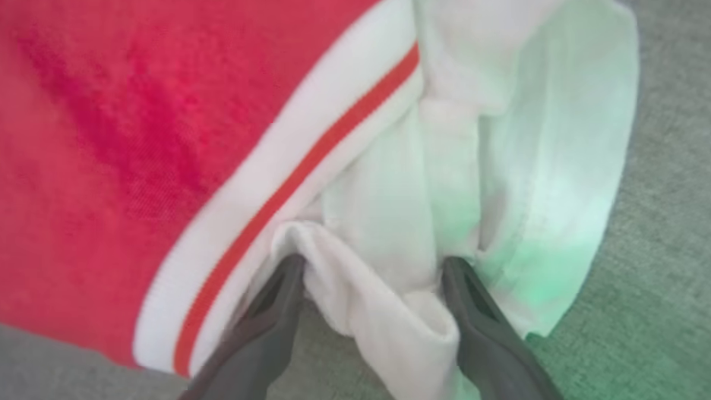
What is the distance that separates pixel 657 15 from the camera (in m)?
0.080

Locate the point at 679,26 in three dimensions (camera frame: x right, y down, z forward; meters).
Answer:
(0.070, -0.038, 0.078)

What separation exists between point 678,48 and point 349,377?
10.8 cm

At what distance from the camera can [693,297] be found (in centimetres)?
7.5

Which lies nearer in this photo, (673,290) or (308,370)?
(673,290)

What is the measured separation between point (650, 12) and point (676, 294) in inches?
2.44

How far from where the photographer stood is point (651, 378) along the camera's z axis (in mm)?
76

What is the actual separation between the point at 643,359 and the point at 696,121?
0.053 metres

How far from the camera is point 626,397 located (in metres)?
0.078

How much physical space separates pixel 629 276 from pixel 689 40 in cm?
5.3

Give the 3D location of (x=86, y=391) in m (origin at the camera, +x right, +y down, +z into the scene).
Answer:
(-0.089, 0.064, 0.120)

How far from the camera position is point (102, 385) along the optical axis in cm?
11.7

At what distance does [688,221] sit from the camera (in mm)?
76

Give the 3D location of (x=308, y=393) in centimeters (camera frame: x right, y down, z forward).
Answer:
(-1.3, 5.2, 9.6)

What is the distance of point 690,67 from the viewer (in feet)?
0.254

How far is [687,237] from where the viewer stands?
7.6 cm

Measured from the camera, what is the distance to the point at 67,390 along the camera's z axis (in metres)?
0.121
